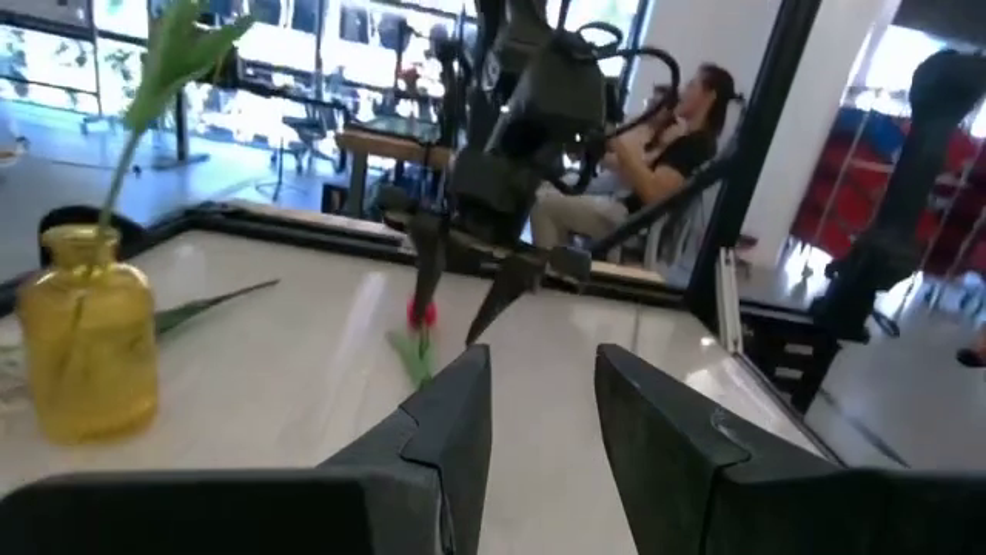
Measured left/right from the fingertips, the vase sits 25 centimeters to the left.
Ignoring sideways offset, the vase is ahead of the fingertips along the approach axis by 17 centimeters.
